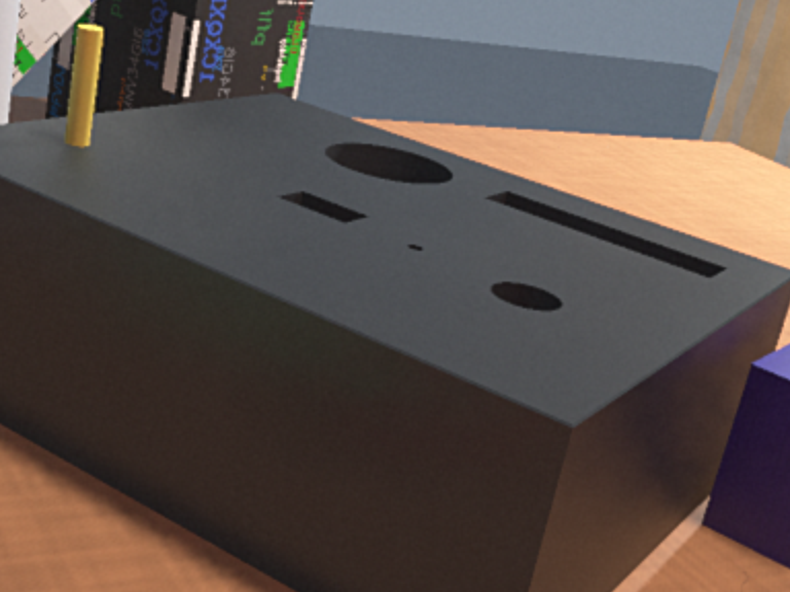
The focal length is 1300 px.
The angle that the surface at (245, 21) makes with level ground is 90°.
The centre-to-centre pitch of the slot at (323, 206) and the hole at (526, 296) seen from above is 6.6 cm.
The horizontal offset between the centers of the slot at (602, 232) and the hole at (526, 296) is 7.4 cm.
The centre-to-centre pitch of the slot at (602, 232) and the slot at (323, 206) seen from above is 8.5 cm.
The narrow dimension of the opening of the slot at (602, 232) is 1.5 cm.
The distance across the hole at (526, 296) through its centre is 1.8 cm.
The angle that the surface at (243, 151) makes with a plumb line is 90°.
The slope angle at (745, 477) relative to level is 90°.
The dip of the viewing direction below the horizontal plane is 20°.
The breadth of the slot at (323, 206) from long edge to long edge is 1.2 cm.
